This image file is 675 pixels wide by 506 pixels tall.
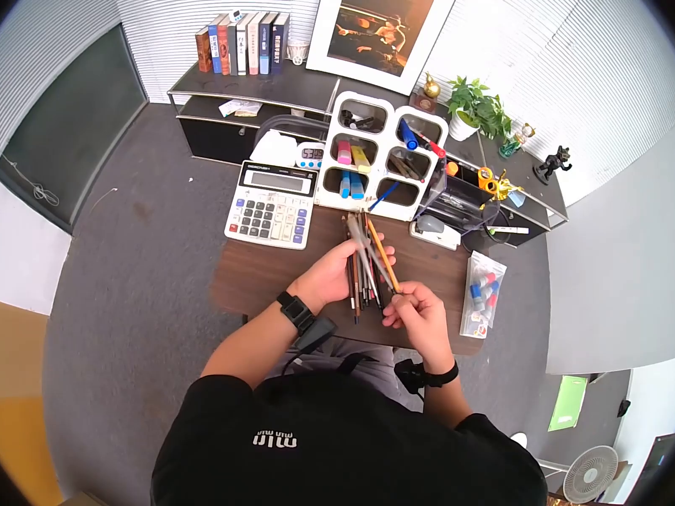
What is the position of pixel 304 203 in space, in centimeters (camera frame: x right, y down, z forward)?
(-6.4, -9.6, 50.0)

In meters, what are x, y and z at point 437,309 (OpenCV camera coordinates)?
(0.158, 0.089, 0.384)

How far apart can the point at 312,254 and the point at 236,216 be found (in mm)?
164

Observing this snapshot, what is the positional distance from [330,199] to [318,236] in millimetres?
77

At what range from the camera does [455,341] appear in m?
0.512

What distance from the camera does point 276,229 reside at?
1.561ft

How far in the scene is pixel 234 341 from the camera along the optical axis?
35.6cm

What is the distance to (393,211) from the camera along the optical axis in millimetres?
536

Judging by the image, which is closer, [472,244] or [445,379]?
[445,379]

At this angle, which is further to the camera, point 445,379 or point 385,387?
point 385,387

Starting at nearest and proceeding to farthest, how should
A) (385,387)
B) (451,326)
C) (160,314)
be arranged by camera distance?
1. (451,326)
2. (385,387)
3. (160,314)

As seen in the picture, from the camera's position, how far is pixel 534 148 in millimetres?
1147

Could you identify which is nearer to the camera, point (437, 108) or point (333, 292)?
point (333, 292)

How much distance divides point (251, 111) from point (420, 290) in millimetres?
1076

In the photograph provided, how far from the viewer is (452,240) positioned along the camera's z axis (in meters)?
0.550

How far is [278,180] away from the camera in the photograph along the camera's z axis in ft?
1.640

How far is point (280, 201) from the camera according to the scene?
49.2cm

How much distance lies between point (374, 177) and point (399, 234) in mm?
138

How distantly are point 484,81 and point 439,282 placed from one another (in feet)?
3.615

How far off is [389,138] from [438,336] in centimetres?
34.5

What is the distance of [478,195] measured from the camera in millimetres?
503

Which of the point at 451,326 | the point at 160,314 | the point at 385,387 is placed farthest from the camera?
the point at 160,314

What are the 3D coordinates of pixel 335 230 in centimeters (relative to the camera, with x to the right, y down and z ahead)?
(-0.4, -4.6, 52.5)
